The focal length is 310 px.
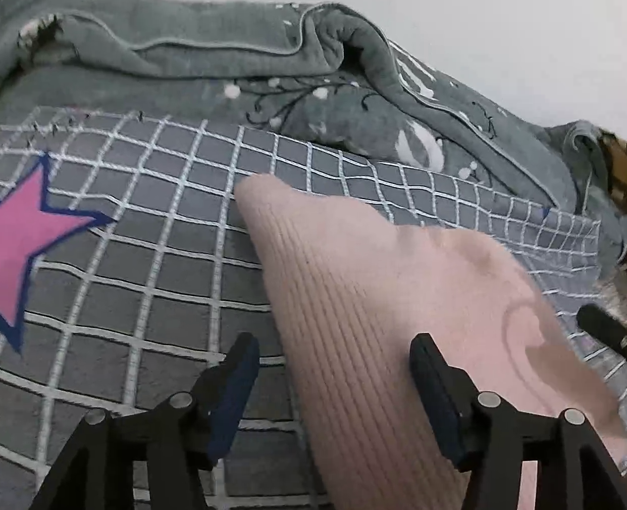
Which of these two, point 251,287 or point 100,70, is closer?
point 251,287

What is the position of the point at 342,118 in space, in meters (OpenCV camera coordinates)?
(0.034, -0.172, 0.362)

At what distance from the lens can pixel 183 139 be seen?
0.889ft

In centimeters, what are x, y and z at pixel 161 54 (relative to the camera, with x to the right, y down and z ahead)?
(-18.2, -23.3, 27.5)

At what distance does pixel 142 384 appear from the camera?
0.12m

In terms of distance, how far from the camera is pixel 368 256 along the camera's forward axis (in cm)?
17.3

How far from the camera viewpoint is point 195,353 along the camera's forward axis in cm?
15.0

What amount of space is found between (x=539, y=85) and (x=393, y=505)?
3.375 feet

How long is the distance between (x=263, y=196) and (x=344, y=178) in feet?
0.55

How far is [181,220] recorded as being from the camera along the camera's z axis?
0.22 m

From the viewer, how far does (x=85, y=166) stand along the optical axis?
20.7 centimetres

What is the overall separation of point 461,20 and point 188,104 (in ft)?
2.33

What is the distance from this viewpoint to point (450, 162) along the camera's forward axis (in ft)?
1.38

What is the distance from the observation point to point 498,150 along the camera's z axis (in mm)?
424

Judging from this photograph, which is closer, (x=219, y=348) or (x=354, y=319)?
(x=354, y=319)

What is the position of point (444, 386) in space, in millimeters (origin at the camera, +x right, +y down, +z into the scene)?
(39, 40, 82)

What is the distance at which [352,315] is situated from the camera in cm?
13.4

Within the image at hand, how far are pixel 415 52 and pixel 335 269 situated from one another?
0.73 meters

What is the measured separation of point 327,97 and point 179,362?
1.110 feet

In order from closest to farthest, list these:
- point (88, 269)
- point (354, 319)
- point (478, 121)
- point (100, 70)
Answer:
1. point (354, 319)
2. point (88, 269)
3. point (100, 70)
4. point (478, 121)

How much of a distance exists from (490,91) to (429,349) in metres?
0.87

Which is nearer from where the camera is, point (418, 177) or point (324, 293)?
point (324, 293)

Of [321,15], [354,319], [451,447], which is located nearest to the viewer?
[451,447]
